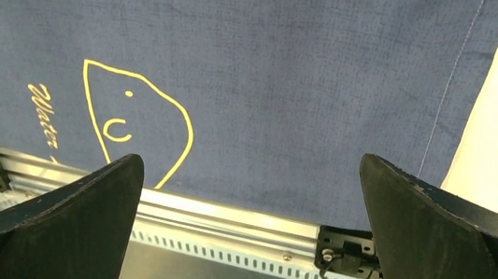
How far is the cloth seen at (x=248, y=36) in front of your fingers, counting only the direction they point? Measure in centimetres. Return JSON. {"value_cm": 13.5}
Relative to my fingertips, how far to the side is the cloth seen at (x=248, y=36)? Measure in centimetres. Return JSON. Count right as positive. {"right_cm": -0.4}
